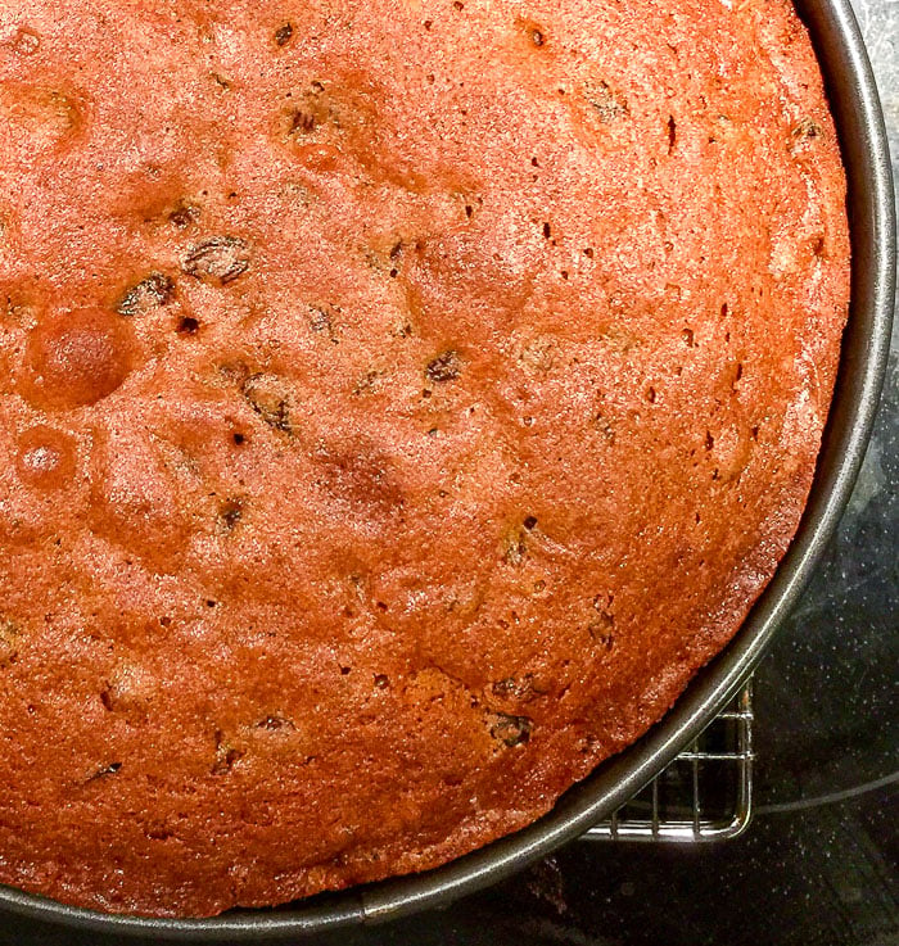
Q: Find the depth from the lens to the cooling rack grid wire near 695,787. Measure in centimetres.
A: 33.7
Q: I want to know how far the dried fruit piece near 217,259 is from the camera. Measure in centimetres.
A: 25.5
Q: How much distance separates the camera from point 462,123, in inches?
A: 10.1
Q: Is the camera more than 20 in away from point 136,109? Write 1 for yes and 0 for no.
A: 0
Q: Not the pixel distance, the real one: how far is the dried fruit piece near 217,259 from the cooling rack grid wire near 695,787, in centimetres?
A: 16.9
